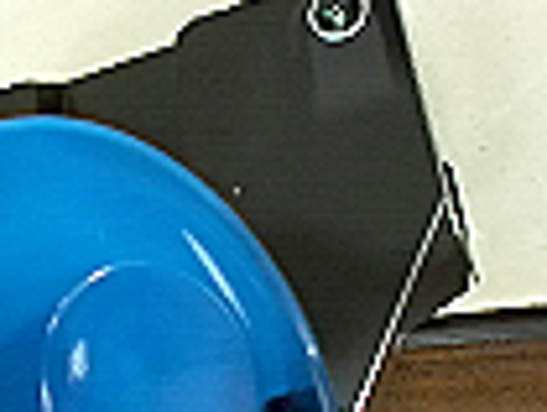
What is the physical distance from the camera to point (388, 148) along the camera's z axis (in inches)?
16.34

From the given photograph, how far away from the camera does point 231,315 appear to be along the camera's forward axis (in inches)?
6.44

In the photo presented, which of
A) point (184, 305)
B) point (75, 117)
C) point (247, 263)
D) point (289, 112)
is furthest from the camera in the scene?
point (75, 117)

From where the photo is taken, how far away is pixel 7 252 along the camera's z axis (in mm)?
174

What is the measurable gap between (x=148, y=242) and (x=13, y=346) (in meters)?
0.07

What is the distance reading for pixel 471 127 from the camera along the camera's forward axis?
0.68 meters

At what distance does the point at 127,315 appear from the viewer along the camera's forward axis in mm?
181

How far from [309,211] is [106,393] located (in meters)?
0.27

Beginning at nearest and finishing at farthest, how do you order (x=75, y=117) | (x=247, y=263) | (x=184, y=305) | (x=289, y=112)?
(x=247, y=263), (x=184, y=305), (x=289, y=112), (x=75, y=117)

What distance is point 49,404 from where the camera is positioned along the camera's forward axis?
7.28 inches

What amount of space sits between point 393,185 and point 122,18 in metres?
0.61

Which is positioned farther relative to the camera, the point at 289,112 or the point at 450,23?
the point at 450,23

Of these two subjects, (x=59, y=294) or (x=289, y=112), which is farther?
(x=289, y=112)

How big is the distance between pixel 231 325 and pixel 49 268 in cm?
7.9

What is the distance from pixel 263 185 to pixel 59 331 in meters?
0.27

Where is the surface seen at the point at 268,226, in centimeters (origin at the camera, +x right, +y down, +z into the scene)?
(-0.5, 1.9, 42.5)

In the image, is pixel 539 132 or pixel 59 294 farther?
pixel 539 132

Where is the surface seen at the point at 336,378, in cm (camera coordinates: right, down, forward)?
(4.7, 13.3, 36.8)

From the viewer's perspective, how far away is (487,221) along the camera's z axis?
669 mm

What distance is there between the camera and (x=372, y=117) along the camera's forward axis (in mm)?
425

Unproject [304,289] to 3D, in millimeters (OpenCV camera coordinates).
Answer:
(25, 70, 398)

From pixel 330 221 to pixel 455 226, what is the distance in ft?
0.32

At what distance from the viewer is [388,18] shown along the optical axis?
44.2 cm
